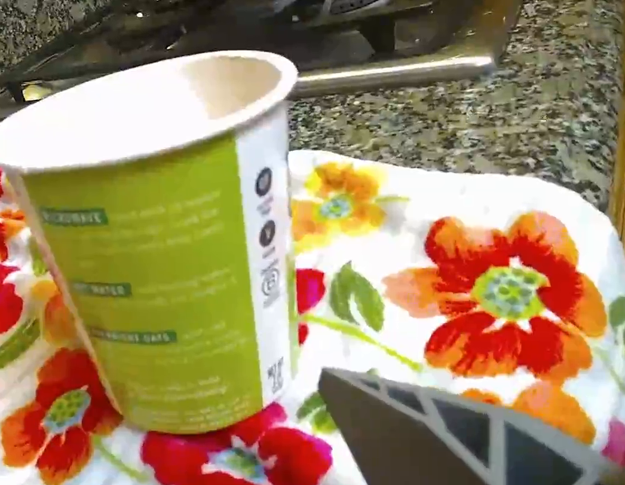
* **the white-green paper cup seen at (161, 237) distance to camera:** 13.0 cm
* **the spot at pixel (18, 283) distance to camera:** 26.7 cm
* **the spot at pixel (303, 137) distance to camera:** 32.9 cm
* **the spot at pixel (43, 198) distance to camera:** 12.5 cm
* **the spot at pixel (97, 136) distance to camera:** 17.7 cm
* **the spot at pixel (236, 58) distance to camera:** 17.5 cm
